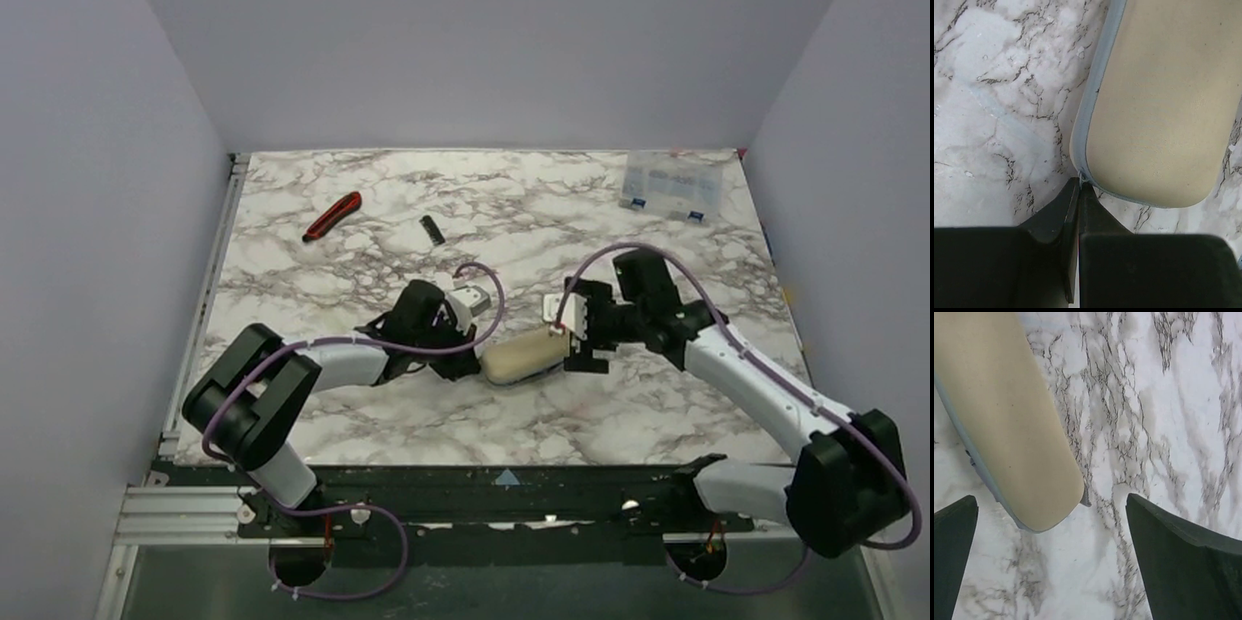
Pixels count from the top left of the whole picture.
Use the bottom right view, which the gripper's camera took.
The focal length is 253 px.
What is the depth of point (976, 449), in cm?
17.1
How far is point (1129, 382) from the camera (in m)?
0.278
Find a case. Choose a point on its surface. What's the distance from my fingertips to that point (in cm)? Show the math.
Where the fingertips would meet: at (1050, 500), depth ≈ 14.9 cm
Case: at (1002, 421), depth ≈ 16.6 cm
Ahead = object depth - fingertip depth = 16.6 - 14.9 = 1.7 cm
Right of the fingertips ≈ -3.3 cm
Down from the fingertips ≈ -5.0 cm
Distance = √(ahead² + right² + down²) = √(1.7² + (-3.3)² + (-5.0)²) = 6.2 cm
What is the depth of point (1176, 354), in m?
0.299
